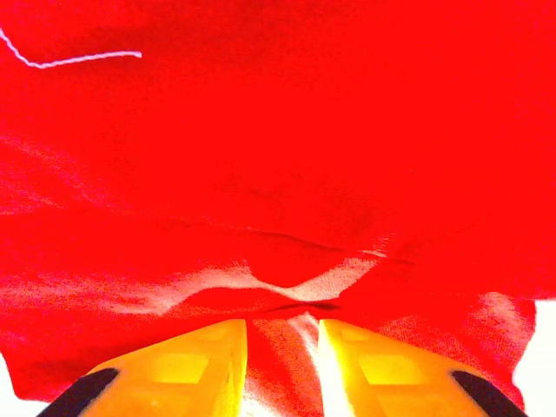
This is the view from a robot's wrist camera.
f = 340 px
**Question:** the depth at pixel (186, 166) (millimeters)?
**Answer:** around 89 mm

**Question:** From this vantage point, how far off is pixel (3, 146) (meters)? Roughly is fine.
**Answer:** around 0.09 m

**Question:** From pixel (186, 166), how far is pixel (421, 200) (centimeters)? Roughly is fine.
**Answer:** around 6 cm

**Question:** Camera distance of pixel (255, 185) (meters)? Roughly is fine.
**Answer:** around 0.09 m

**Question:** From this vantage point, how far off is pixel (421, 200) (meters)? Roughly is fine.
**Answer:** around 0.09 m

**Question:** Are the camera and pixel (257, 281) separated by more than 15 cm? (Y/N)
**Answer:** N

